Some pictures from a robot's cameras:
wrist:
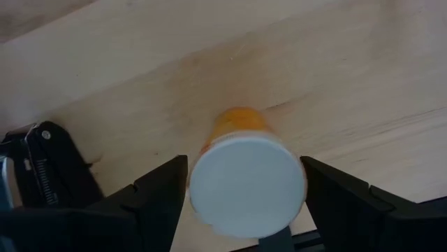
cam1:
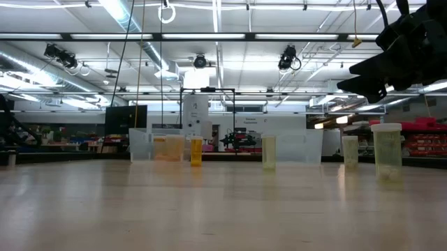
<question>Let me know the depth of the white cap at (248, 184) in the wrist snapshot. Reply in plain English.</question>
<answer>Roughly 3.0 in.</answer>
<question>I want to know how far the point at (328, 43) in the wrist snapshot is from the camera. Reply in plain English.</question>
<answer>Maybe 5.0 in.</answer>
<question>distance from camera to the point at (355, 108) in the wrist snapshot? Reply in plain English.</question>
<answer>The camera is 5.5 in from the point at (355, 108) in the wrist snapshot.</answer>
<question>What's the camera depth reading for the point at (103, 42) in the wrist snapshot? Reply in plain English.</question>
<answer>It's 5.2 in away.</answer>
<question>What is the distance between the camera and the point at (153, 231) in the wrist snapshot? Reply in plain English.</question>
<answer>Roughly 2.7 in from the viewpoint.</answer>
